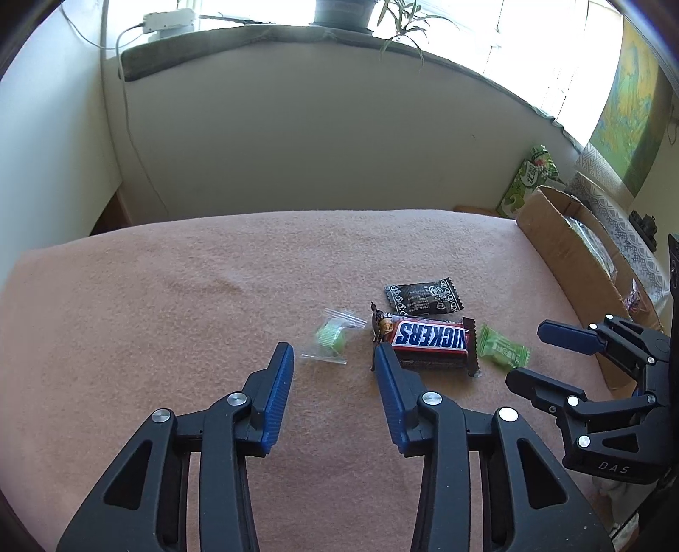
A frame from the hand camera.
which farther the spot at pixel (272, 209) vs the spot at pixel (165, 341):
The spot at pixel (272, 209).
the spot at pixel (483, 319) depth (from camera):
172 millimeters.
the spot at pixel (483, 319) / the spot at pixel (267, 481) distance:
176 millimeters.
